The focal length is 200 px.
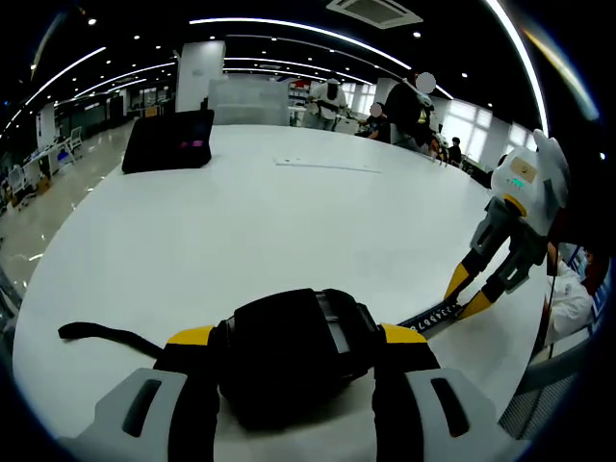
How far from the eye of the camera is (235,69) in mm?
4372

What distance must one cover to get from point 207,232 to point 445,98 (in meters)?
7.261

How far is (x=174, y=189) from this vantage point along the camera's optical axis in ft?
1.005

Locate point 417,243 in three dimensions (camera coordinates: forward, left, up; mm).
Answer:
(288, -180, -15)

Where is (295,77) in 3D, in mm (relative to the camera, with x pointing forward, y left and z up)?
(4904, 261, 4826)

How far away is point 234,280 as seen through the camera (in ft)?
0.610

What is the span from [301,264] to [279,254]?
2.7 cm

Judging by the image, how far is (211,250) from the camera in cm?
21.0

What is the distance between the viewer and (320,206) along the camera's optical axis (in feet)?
1.070

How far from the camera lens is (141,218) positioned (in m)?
0.229

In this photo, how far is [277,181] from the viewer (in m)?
0.378

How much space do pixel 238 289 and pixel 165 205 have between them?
0.202m

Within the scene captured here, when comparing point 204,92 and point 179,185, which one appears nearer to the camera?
point 179,185

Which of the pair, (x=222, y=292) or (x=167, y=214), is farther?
(x=167, y=214)

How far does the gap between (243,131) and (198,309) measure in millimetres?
811

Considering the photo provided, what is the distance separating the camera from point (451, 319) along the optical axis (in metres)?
0.176

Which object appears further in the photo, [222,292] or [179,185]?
[179,185]
